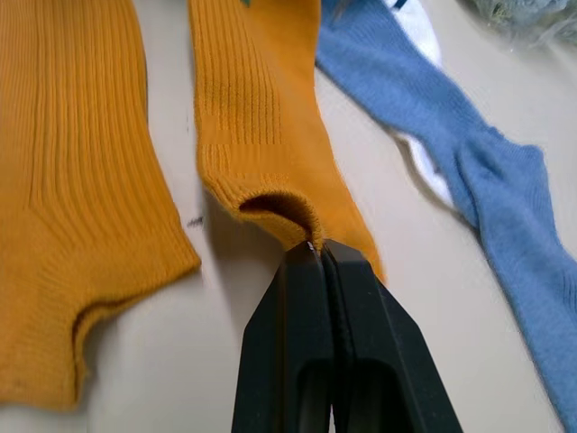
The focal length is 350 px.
Question: i need the depth for the spot at pixel (59, 208)
[cm] Round it. Leave out the unit.
Answer: 11

Question: Camera distance of the spot at pixel (316, 234) (cm)? Round it. Leave out the unit.
Answer: 10

Question: What depth would a depth sensor at the camera report for the spot at pixel (518, 373) (cm)? Round it. Leave out the unit.
Answer: 16

Question: Work out whether the spot at pixel (181, 126) or the spot at pixel (22, 213) is the more distant one.
Answer: spot at pixel (181, 126)

